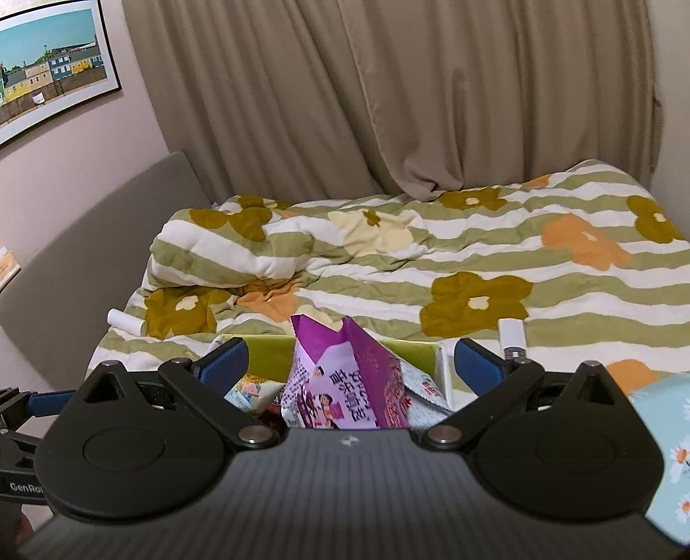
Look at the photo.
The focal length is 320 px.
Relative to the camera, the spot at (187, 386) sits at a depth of 0.076 m.
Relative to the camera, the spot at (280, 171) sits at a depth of 1.388 m.
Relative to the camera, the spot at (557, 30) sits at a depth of 0.742 m.
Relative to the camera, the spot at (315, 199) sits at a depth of 1.474 m.
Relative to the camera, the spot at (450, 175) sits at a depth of 1.188 m.
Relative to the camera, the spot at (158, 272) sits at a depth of 0.805 m.
